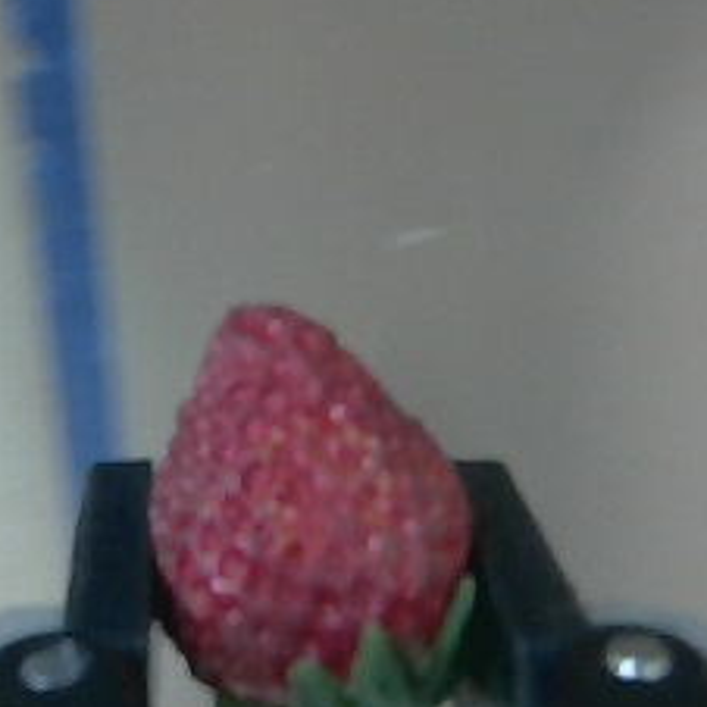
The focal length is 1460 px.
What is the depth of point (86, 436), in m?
0.23
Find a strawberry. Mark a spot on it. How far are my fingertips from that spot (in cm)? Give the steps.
Where the fingertips would meet: pixel (301, 550), depth ≈ 15.9 cm
Strawberry: pixel (314, 458), depth ≈ 12.6 cm
Forward = object depth − fingertip depth = 12.6 − 15.9 = -3.3 cm
Right of the fingertips ≈ -0.1 cm
Down from the fingertips ≈ -1.6 cm
Total distance = √(forward² + right² + down²) = √((-3.3)² + (-0.1)² + (-1.6)²) = 3.7 cm
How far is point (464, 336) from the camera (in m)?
0.22
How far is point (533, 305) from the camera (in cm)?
21.3
